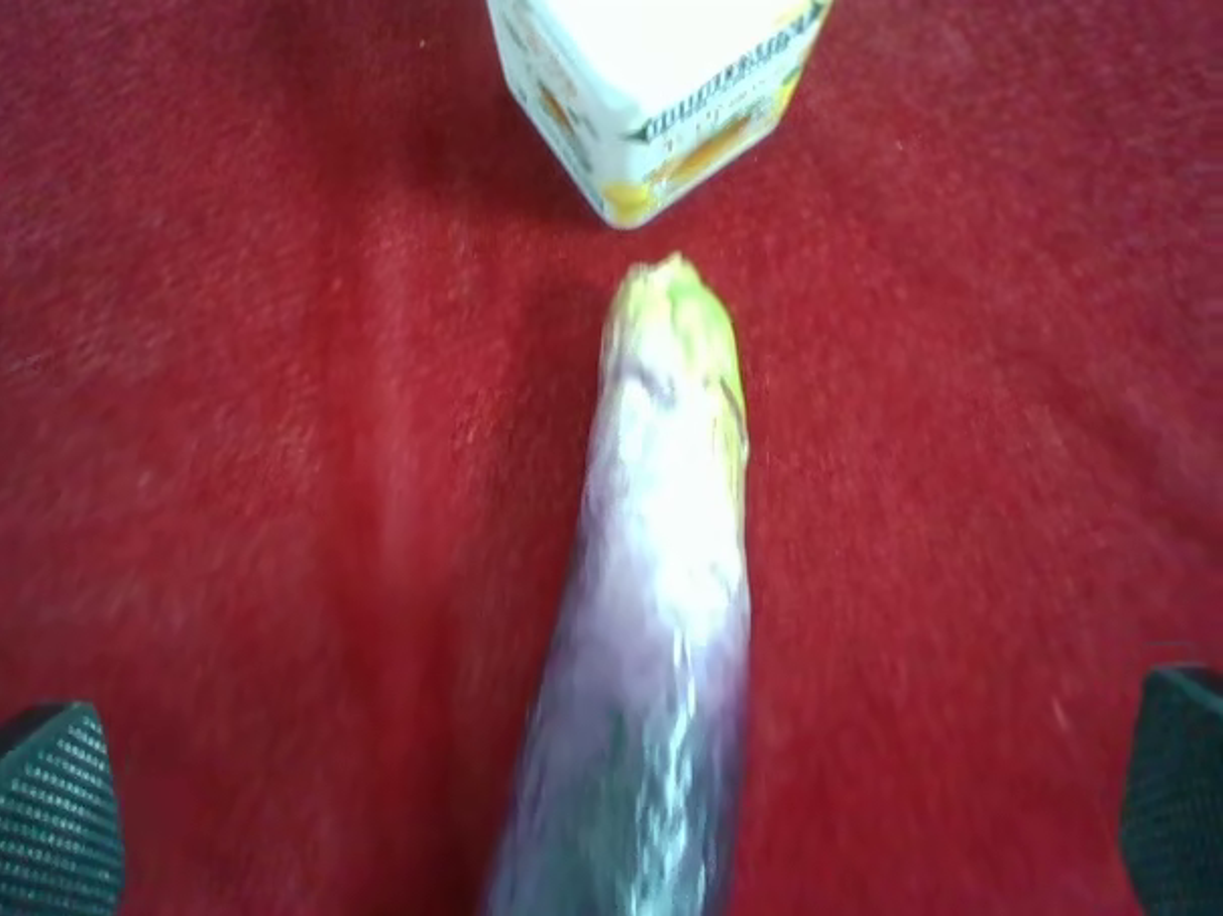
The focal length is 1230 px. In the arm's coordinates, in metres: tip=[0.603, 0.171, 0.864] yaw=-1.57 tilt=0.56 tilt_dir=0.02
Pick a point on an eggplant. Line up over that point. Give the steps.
Eggplant: pixel (646, 664)
Where the gripper would land: (614, 731)
Offset right in the picture ≈ 0.005 m
Offset up in the picture ≈ 0.010 m
Picture right, in the arm's axes = (cos(yaw), sin(yaw)) = (cos(-1.57), sin(-1.57)) = (0.001, -1.000)
Picture up, in the arm's axes = (-sin(yaw), cos(yaw)) = (1.000, 0.001)
Move = offset right × picture right + offset up × picture up = 0.005 × (0.001, -1.000) + 0.010 × (1.000, 0.001) = (0.010, -0.005) m
Target = tip + move = (0.603, 0.171) + (0.010, -0.005) = (0.613, 0.166) m
Length of the move = √(0.010² + (-0.005)²) = 0.011 m
Lined up before the move (within 0.02 m)? 0.011 < 0.02, so yes
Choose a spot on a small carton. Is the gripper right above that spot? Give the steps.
Small carton: pixel (658, 91)
Where the gripper would land: (614, 731)
Offset right in the picture ≈ 0.009 m
Offset up in the picture ≈ 0.088 m
Picture right, in the arm's axes = (cos(yaw), sin(yaw)) = (cos(-1.57), sin(-1.57)) = (0.001, -1.000)
Picture up, in the arm's axes = (-sin(yaw), cos(yaw)) = (1.000, 0.001)
Move = offset right × picture right + offset up × picture up = 0.009 × (0.001, -1.000) + 0.088 × (1.000, 0.001) = (0.088, -0.009) m
Target = tip + move = (0.603, 0.171) + (0.088, -0.009) = (0.691, 0.162) m
Length of the move = √(0.088² + (-0.009)²) = 0.088 m
Lined up (within 0.02 m)? 0.088 ≥ 0.02, so no
